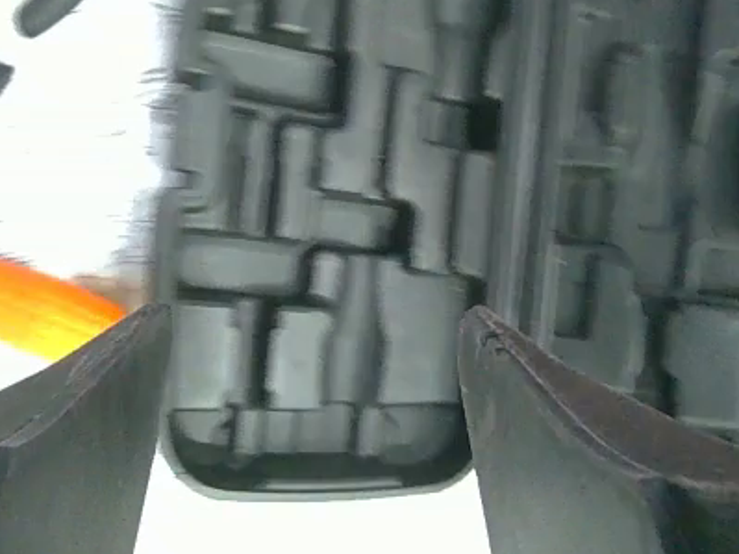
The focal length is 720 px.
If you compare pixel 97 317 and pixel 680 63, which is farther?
pixel 680 63

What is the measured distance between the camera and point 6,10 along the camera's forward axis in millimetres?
237

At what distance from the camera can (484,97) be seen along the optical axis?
303mm

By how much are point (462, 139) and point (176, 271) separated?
132mm

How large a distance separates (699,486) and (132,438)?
3.56 inches

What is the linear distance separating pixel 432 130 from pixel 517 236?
0.183 ft

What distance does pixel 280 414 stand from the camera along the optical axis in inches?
10.69

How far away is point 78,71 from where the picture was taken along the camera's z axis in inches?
9.81

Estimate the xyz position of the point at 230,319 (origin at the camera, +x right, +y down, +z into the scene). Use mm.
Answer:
(-50, 15, 258)

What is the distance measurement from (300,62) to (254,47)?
0.061 feet

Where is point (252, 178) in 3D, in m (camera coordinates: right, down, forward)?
(-0.043, -0.036, 0.259)

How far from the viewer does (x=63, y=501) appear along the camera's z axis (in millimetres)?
90

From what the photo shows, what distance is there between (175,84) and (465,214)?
126 millimetres

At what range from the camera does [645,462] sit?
0.249 feet

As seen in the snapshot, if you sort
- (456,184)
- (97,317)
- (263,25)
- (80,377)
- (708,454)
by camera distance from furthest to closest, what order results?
(456,184) > (263,25) > (97,317) > (80,377) > (708,454)

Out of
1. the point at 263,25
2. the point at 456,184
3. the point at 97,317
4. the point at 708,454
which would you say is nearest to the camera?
the point at 708,454

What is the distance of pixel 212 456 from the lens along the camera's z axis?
260 mm

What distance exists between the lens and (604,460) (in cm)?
7.8

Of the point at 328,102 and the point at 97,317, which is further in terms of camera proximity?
the point at 328,102

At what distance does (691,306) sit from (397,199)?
126mm

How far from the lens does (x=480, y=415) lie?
135mm

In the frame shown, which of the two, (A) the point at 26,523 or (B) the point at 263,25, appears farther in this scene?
(B) the point at 263,25

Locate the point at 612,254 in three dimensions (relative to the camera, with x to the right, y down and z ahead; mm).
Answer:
(96, -9, 292)
